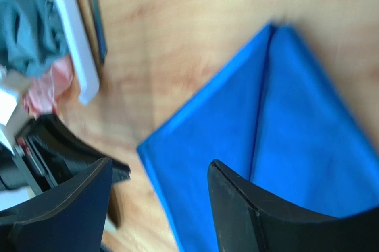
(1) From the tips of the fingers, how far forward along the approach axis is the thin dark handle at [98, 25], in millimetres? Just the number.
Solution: 256
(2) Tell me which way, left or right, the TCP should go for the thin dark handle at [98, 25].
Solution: left
